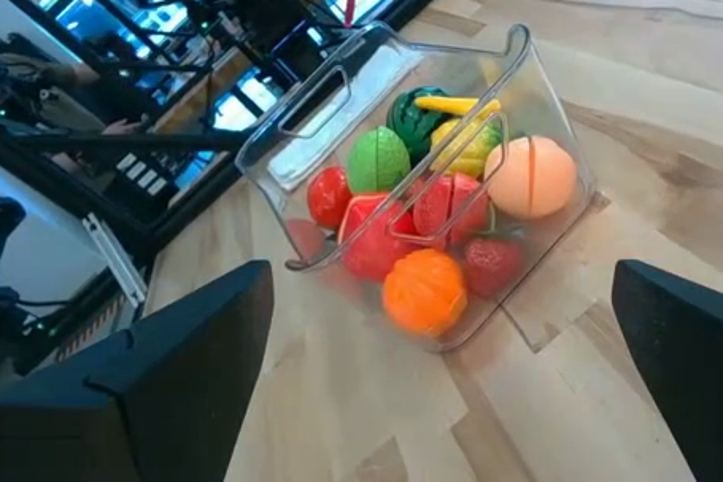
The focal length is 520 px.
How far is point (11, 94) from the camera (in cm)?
153.5
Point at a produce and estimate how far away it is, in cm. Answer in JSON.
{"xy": [423, 283], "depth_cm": 27.7}
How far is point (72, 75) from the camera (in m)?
1.93
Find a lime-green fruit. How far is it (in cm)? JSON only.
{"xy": [377, 158], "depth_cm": 37.1}
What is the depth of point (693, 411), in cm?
8.6
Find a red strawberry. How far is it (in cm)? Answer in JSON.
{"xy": [494, 256], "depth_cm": 28.5}
